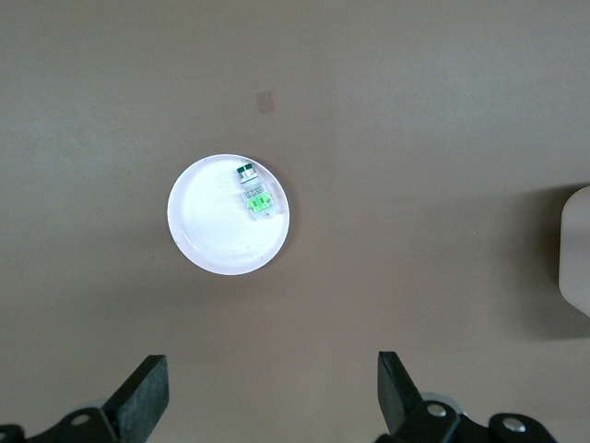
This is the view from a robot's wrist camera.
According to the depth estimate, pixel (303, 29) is 50.6 cm from the camera.
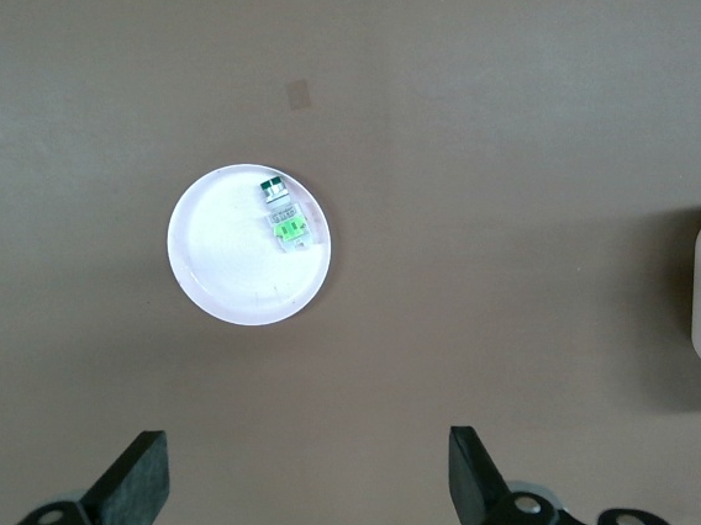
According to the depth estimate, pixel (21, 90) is 51.8 cm from the camera.
